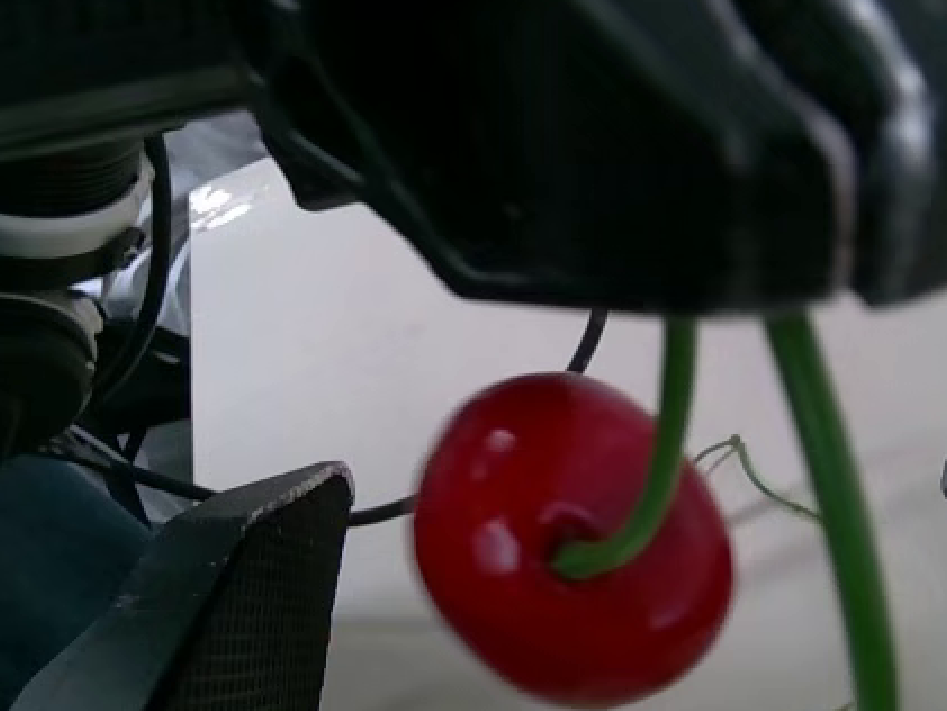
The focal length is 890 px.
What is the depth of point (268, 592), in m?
0.07
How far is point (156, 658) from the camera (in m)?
0.06
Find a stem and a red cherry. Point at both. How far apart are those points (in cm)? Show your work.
Stem: at (579, 561), depth ≈ 7.8 cm
Red cherry: at (538, 462), depth ≈ 8.1 cm
Difference in the image plane ≈ 0.9 cm
Depth difference = 8.1 - 7.8 = 0.3 cm
Straight-line distance = sqrt(difference in the image plane^2 + depth difference^2) = sqrt(0.9^2 + 0.3^2) = 0.9 cm
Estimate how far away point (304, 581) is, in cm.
8.2
